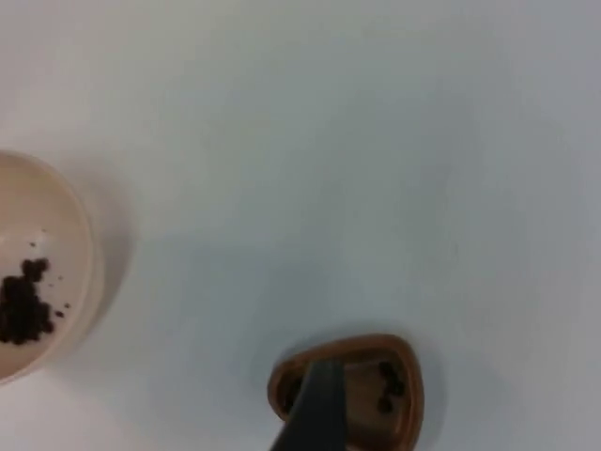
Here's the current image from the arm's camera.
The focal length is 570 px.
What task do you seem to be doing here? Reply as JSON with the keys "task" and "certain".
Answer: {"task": "moving small dark pieces between two containers", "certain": false}
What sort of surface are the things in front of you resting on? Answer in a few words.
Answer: A plain, pale, flat surface
Checking: how far is the bowl at pixel (42, 268) from my camera right now? In cm, please.
Answer: 40.7 centimetres
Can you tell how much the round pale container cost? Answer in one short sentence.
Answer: No, I can't tell its price from the photo.
